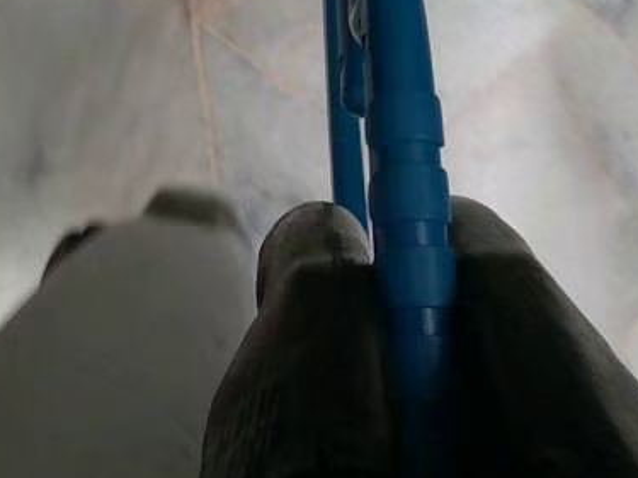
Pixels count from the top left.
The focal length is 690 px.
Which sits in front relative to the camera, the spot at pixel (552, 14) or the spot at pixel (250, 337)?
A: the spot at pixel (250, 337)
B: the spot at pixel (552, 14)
A: the spot at pixel (250, 337)

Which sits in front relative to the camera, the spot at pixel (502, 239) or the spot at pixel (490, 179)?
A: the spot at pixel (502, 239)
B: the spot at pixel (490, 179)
A: the spot at pixel (502, 239)

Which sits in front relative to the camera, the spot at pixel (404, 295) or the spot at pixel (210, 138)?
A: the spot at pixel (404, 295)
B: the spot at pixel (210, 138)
A: the spot at pixel (404, 295)

